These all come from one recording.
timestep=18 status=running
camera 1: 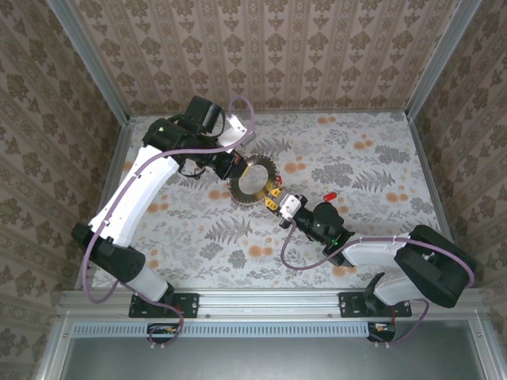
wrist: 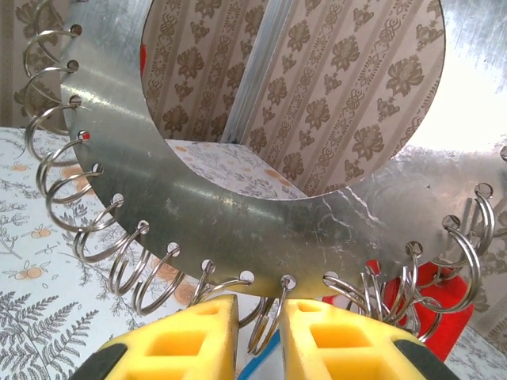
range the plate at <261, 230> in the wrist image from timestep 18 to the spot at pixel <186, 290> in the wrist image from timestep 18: 10.8 inches
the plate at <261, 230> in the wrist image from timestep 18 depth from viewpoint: 3.6 inches
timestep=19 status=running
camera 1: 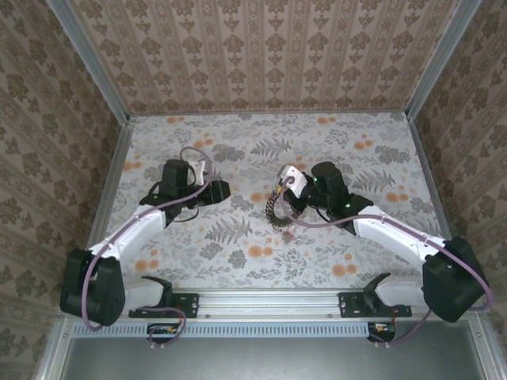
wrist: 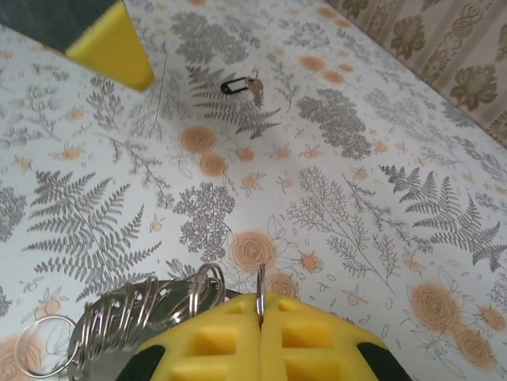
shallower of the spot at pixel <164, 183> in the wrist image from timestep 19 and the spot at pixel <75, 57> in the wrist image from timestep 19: The spot at pixel <75, 57> in the wrist image from timestep 19
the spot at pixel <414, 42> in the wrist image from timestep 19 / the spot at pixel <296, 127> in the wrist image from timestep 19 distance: 12.3 inches
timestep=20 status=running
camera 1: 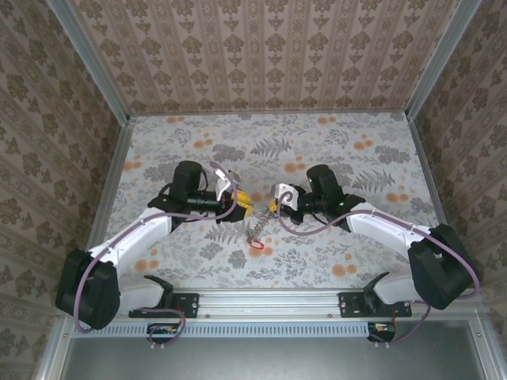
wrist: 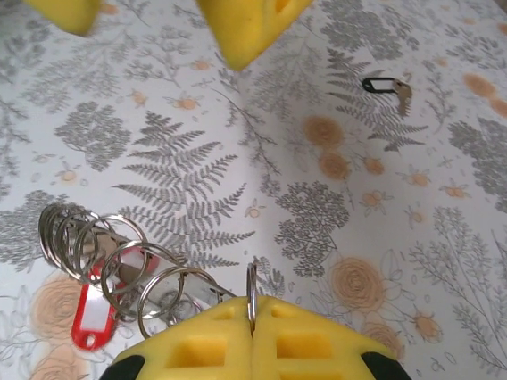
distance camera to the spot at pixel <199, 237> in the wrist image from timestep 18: 3.7 inches
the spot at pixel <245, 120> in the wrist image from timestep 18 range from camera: 34.0 inches
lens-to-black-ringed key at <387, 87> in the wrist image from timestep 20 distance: 15.3 inches
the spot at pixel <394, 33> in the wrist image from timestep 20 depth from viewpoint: 18.0 inches
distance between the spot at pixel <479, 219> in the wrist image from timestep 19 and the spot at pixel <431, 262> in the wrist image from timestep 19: 3.8 inches
